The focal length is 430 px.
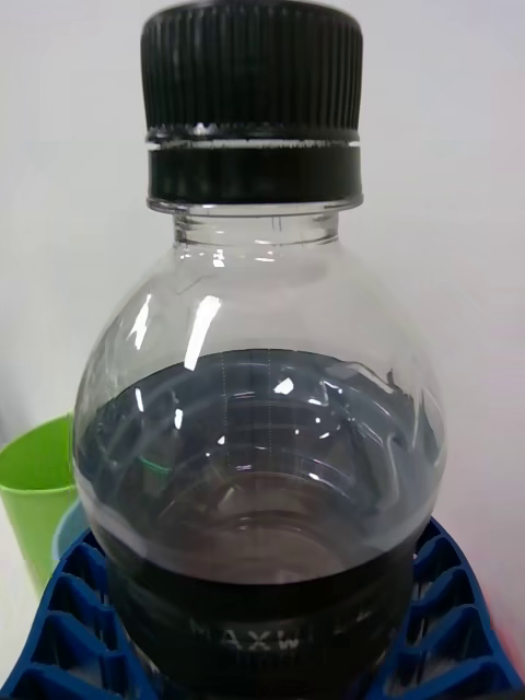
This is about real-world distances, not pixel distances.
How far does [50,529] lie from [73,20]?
0.481 m

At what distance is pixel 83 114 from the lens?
17.24 inches

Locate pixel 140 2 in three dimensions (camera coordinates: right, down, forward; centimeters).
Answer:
(-10.5, -31.3, 37.9)

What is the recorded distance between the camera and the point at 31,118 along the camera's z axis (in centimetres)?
48.6

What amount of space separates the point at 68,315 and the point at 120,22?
0.349 meters

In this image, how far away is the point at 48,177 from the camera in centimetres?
50.6

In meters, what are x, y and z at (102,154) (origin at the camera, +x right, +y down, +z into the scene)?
(-0.163, -0.209, 0.448)

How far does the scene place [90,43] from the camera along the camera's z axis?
16.11 inches

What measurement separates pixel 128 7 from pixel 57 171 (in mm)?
186

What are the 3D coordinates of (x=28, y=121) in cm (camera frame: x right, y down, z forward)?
(-26.5, -26.8, 49.2)

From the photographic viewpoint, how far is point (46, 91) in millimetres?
456

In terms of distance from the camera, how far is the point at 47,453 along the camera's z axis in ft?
1.610

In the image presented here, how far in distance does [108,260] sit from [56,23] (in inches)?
9.23

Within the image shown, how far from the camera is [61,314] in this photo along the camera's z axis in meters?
0.603

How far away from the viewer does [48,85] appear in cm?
45.1

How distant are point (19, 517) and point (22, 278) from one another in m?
0.388

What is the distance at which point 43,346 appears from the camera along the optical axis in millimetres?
673
